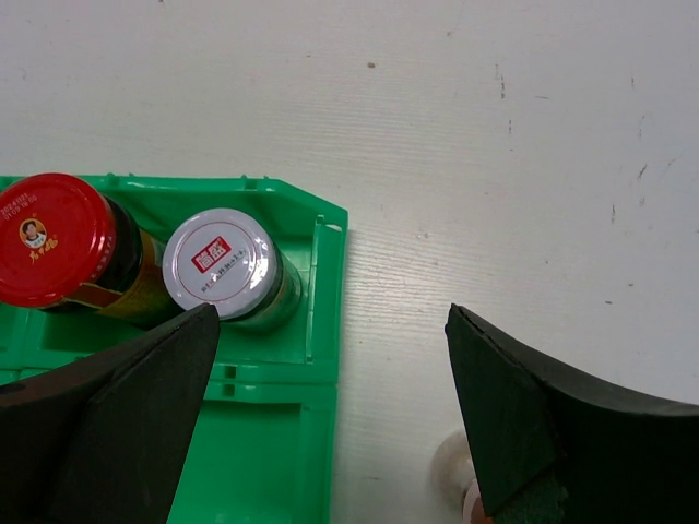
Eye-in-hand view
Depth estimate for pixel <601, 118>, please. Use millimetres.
Approx. 341 mm
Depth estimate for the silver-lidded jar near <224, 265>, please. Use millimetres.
Approx. 228 mm
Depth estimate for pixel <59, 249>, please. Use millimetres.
Approx. 193 mm
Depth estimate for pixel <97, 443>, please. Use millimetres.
Approx. 80 mm
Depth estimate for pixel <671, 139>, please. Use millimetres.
Approx. 334 mm
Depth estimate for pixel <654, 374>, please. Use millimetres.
Approx. 295 mm
